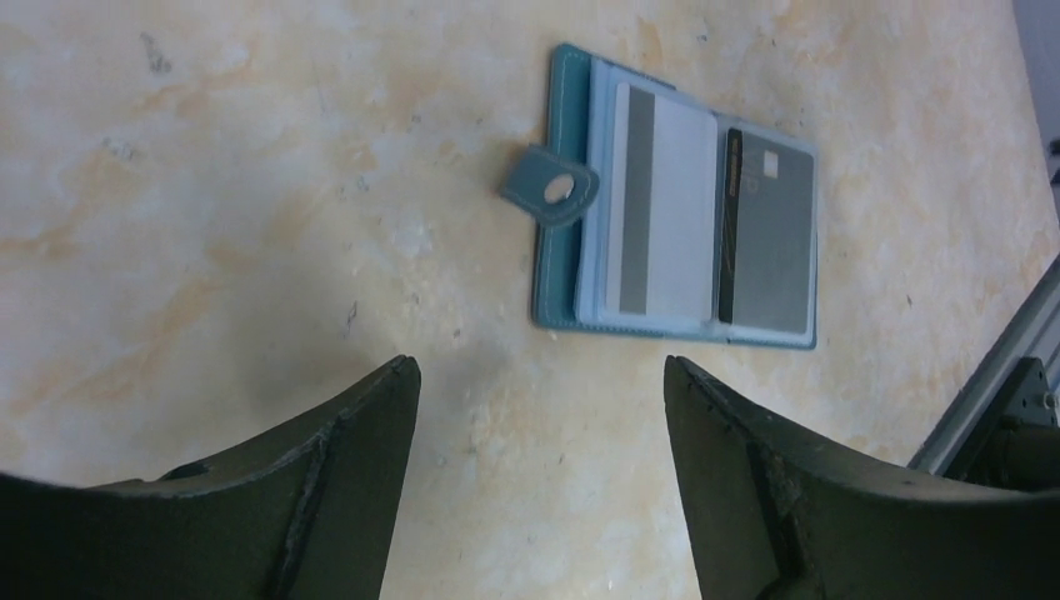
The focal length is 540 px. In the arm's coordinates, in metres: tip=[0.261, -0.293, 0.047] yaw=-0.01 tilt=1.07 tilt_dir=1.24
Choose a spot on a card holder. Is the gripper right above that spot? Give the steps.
Card holder: at (554, 161)
Where the gripper would land: (485, 368)
Error right in the picture ≈ 0.010 m
Error up in the picture ≈ 0.064 m
Picture right, in the arm's axes = (cos(yaw), sin(yaw)) = (cos(-0.01), sin(-0.01)) = (1.000, -0.010)
Picture up, in the arm's axes = (-sin(yaw), cos(yaw)) = (0.010, 1.000)
Move = error right × picture right + error up × picture up = 0.010 × (1.000, -0.010) + 0.064 × (0.010, 1.000) = (0.011, 0.064) m
Goal = tip + move = (0.261, -0.293) + (0.011, 0.064) = (0.272, -0.229) m
Length of the move = √(0.011² + 0.064²) = 0.065 m
Lined up (within 0.02 m)? 0.065 ≥ 0.02, so no
